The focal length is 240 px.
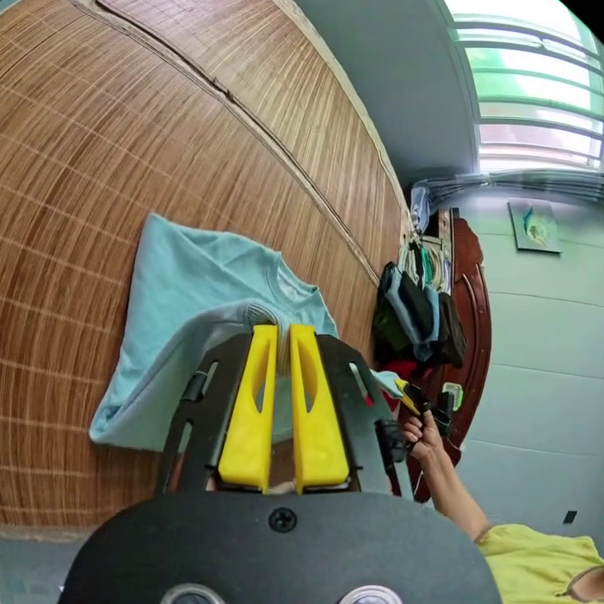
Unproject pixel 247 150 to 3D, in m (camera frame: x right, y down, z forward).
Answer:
(-0.098, -0.294, 0.415)

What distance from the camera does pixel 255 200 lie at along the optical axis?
44.2 cm

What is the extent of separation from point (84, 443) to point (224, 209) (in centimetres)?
40.9

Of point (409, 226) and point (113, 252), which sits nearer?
point (113, 252)

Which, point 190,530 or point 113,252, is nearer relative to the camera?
point 190,530

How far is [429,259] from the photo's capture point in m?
1.368

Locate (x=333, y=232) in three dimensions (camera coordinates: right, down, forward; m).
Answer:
(0.094, -0.204, 0.705)

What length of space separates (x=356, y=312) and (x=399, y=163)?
173.7cm

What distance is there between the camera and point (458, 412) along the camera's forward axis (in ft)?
4.441

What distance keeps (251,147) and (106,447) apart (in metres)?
0.558

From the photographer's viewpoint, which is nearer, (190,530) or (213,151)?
(190,530)

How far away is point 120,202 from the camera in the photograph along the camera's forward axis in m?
0.243

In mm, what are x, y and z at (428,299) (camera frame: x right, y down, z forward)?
(606, -22, 1084)

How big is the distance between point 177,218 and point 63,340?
22.4 centimetres

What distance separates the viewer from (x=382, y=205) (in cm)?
113.0

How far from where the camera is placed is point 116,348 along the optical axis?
0.245 m

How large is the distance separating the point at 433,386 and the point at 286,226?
1475 mm

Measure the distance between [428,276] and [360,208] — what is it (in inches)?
27.27

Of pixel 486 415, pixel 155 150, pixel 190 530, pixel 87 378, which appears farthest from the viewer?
pixel 486 415

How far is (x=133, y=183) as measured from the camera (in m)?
0.255

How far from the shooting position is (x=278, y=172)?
0.491 metres

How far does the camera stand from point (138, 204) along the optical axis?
0.264 metres

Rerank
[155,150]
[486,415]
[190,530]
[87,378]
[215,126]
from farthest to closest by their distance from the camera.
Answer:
[486,415] → [215,126] → [155,150] → [87,378] → [190,530]
